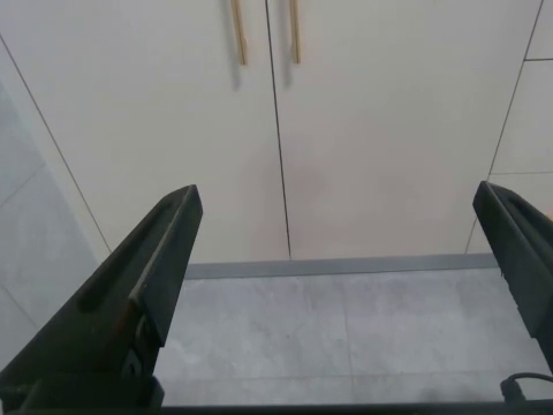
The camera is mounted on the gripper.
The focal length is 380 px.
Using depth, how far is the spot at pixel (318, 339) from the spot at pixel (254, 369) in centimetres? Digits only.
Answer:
15.6
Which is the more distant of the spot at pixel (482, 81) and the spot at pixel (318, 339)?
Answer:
spot at pixel (318, 339)
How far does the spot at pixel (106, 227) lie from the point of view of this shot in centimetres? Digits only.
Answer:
82.5
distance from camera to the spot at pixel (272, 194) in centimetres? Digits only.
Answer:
76.7
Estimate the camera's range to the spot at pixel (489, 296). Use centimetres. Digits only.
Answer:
86.8
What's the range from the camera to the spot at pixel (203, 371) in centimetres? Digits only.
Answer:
80.7
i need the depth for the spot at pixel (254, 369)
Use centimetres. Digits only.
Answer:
80.0
